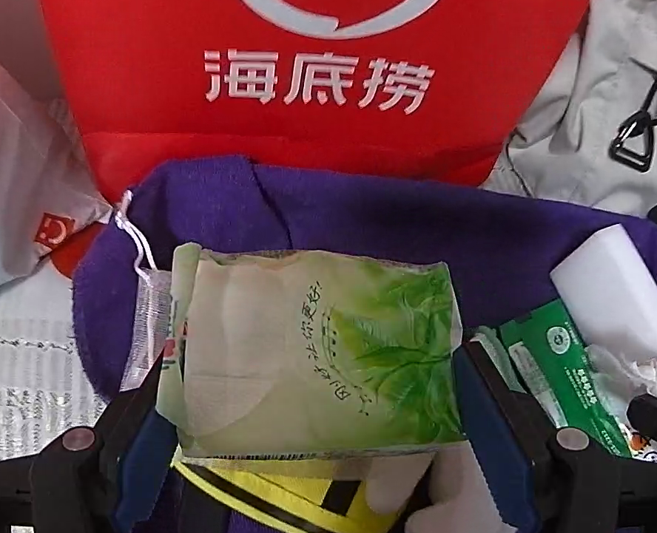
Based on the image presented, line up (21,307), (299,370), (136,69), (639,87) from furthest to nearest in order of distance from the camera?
1. (639,87)
2. (21,307)
3. (136,69)
4. (299,370)

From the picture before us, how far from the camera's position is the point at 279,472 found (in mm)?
163

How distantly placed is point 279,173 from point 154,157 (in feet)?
0.206

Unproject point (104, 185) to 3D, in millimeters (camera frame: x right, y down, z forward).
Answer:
(-122, -42, 223)

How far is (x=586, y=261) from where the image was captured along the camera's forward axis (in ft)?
0.769

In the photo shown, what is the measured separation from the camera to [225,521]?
0.550ft

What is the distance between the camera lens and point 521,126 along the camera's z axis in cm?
28.5

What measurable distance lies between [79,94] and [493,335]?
23.0 cm

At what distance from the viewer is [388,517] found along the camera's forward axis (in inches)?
6.33

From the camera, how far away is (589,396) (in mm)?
224

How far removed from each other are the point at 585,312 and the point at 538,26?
16.6 centimetres

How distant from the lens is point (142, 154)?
20.5cm

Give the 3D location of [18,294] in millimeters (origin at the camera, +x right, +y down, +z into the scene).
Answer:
(-161, 18, 196)

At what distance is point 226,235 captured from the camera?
0.706ft

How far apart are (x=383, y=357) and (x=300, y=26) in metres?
0.122

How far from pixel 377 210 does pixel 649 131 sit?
0.188 meters

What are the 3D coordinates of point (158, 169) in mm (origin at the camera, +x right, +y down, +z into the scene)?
(-81, -45, 203)

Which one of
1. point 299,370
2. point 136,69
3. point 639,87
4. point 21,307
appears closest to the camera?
point 299,370

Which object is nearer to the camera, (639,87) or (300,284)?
(300,284)

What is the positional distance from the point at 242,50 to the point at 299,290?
0.104 metres

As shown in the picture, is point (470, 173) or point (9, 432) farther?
point (470, 173)

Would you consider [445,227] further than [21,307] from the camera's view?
Yes

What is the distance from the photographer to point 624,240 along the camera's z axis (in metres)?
0.224
